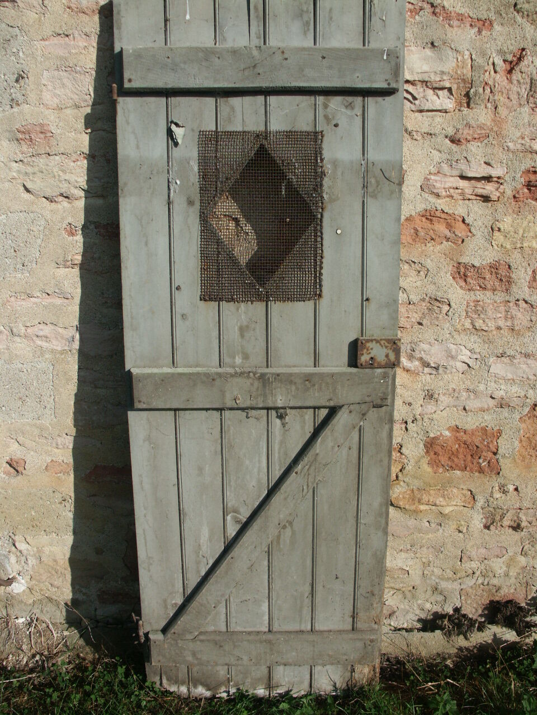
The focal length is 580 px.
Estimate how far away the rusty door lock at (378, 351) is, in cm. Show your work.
Endpoints: (356, 353), (400, 353)
Actual size: about 12.3 cm
Apparent size = 400 - 356 = 44 px
Depth = focal length * actual size / apparent size = 580 * 12.3 / 44 = 162.1 cm
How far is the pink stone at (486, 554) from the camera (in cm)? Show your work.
Endpoints: (460, 559), (507, 551)
Actual size: about 16.6 cm
Apparent size = sqrt((507 - 460)^2 + (559 - 551)^2) = 48 px
Depth = focal length * actual size / apparent size = 580 * 16.6 / 48 = 200.6 cm
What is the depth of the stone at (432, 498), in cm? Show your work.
Endpoints: (390, 500), (474, 499)
Actual size: about 28.3 cm
Apparent size = sqrt((474 - 390)^2 + (500 - 499)^2) = 84 px
Depth = focal length * actual size / apparent size = 580 * 28.3 / 84 = 195.4 cm
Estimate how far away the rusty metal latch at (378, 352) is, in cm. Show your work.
Endpoints: (357, 352), (400, 352)
Actual size: about 12.2 cm
Apparent size = 400 - 357 = 43 px
Depth = focal length * actual size / apparent size = 580 * 12.2 / 43 = 164.6 cm
